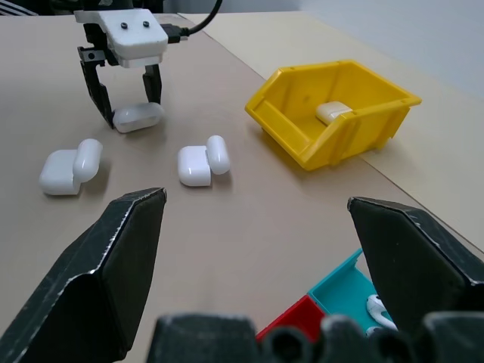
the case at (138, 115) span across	1.1 in.
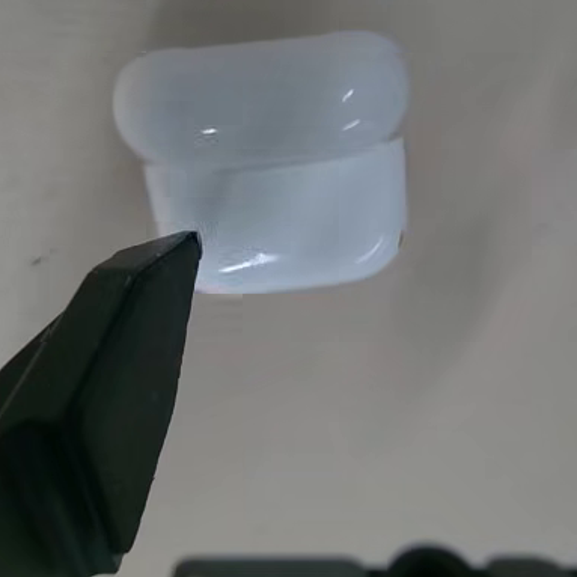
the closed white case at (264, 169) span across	1.8 in.
